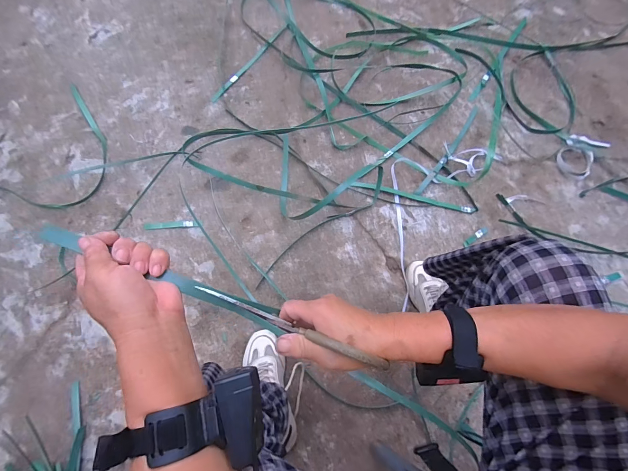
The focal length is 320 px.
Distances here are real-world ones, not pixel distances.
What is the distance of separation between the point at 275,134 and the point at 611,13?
4.402 feet

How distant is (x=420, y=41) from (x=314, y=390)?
114.9 centimetres

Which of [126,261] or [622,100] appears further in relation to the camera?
[622,100]

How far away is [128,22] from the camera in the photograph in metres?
1.070

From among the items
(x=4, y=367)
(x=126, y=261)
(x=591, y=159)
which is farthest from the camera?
(x=591, y=159)

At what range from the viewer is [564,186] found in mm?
916

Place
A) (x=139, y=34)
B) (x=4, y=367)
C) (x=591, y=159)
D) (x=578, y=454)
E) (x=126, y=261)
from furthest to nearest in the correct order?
(x=139, y=34) > (x=591, y=159) > (x=4, y=367) > (x=578, y=454) > (x=126, y=261)

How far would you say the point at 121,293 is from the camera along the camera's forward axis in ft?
0.839

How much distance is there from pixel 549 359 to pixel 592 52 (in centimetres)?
134.4

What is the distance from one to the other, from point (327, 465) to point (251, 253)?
0.504 meters

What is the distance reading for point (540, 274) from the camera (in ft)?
1.150

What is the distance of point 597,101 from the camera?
3.361 ft

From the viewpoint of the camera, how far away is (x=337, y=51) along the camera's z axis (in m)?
1.050

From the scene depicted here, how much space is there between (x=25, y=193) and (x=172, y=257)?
0.453m

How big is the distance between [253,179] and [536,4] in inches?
48.88

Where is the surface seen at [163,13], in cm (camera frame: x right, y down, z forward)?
(-52.4, -77.3, 109.7)

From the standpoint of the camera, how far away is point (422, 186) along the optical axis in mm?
911

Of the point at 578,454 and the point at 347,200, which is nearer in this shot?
the point at 578,454

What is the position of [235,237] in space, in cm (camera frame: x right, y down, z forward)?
(-20.7, 0.6, 83.5)

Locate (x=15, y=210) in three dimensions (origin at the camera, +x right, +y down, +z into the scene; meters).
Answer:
(-0.799, -0.067, 0.844)

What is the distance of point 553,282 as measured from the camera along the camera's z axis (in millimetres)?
343

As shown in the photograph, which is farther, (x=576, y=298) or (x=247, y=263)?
(x=247, y=263)

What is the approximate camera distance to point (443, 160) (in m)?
0.928
